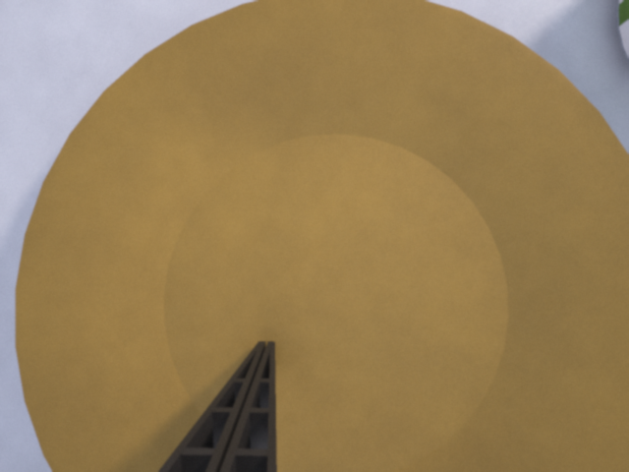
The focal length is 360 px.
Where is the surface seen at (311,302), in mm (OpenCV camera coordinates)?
(-1, 26, 140)

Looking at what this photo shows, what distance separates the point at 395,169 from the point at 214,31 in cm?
8.4

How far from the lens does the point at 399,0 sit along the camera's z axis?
130mm

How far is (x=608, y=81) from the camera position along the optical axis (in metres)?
0.14

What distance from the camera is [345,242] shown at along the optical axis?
0.14m

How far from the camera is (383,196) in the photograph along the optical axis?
140 millimetres

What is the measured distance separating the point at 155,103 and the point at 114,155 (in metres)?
0.03

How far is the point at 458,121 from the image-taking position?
13.4 cm

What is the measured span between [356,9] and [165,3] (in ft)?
0.27

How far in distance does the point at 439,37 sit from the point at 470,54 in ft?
0.04

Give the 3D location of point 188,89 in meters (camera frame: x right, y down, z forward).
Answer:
(-0.047, -0.055, 0.135)

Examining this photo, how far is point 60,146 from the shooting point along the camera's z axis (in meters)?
0.15

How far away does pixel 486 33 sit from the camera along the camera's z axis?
0.13 meters

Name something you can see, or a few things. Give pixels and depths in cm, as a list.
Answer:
- plate (335, 246): 14.0 cm

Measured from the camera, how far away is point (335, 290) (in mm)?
139
